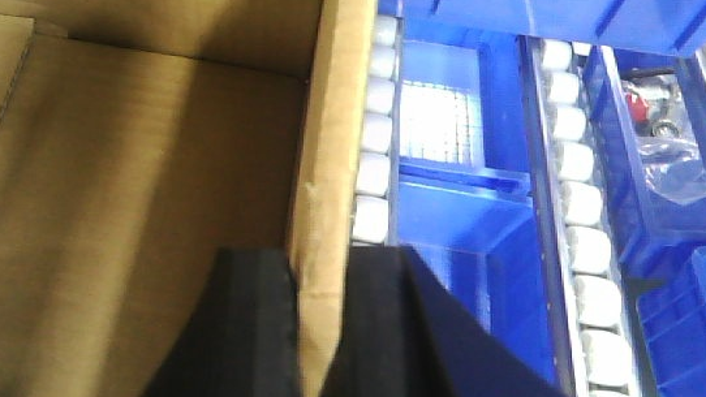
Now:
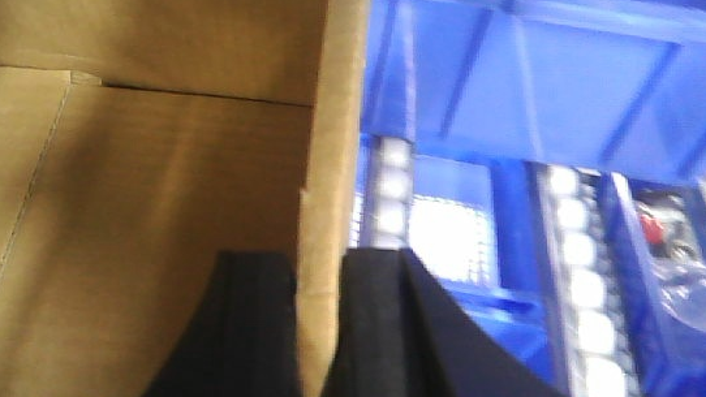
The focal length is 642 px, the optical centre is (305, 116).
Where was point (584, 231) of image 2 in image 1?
[576, 104]
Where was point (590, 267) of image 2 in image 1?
[581, 141]
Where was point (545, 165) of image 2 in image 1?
[538, 39]
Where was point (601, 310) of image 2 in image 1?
[590, 182]
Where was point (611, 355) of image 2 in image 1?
[599, 225]
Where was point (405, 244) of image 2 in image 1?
[392, 118]
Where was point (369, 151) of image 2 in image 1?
hidden
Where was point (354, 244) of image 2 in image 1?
hidden
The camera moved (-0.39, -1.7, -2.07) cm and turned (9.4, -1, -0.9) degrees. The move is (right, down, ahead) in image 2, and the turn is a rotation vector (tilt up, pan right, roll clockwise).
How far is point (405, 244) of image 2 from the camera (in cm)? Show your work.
In image 1: (392, 118)
Lens distortion: small
Without the rotation = (392, 118) rotated by (-9.4, 1, 0.9) degrees = (404, 226)
Disparity in y = 226 − 244 = -18 px
Pixels from centre = 226 − 116 = 110 px
Depth = (focal length × move down − pixels from centre × move ahead) / disparity = (642 × (-1.7) − 110 × (-2.07)) / (-18) = (-1091.4 − (-227.7)) / (-18) = -863.7 / (-18) = 48.0 cm
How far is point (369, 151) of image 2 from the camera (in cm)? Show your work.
In image 1: hidden, so can't triangulate
Depth ≈ 55.8 cm
